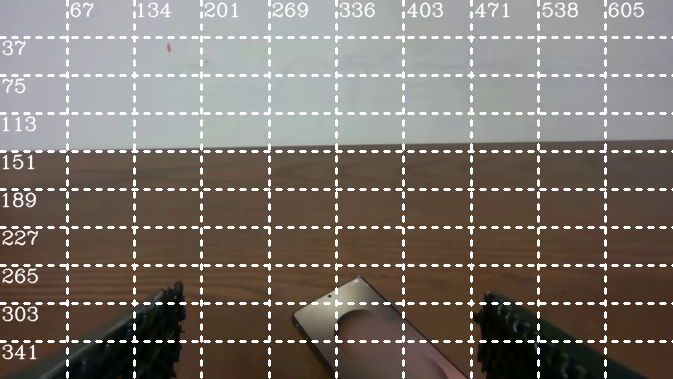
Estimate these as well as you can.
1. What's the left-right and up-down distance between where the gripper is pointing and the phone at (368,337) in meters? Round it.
right by 0.02 metres / down by 0.15 metres
